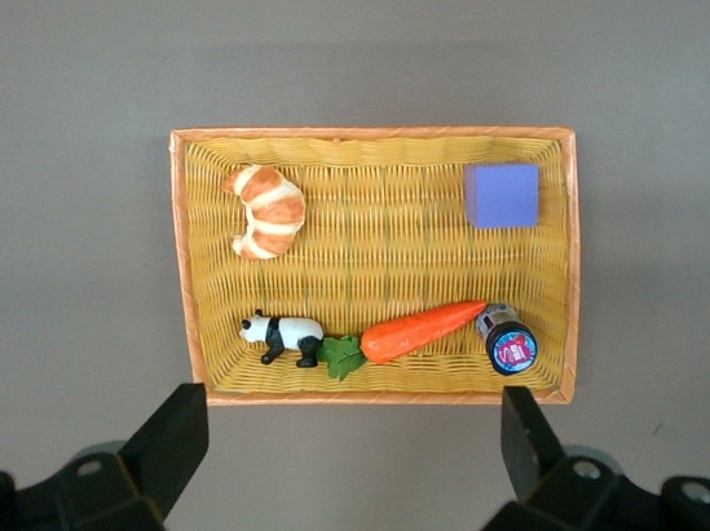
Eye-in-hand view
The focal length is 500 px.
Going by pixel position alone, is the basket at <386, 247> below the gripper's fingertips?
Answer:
no
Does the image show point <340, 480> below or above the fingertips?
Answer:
below
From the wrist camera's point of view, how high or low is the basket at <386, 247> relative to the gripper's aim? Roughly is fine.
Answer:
up 4 millimeters
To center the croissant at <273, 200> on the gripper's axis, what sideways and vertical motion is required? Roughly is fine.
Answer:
left 102 millimeters / up 58 millimeters
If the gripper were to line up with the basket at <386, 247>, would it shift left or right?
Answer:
right
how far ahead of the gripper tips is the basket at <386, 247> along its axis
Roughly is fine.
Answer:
395 millimeters
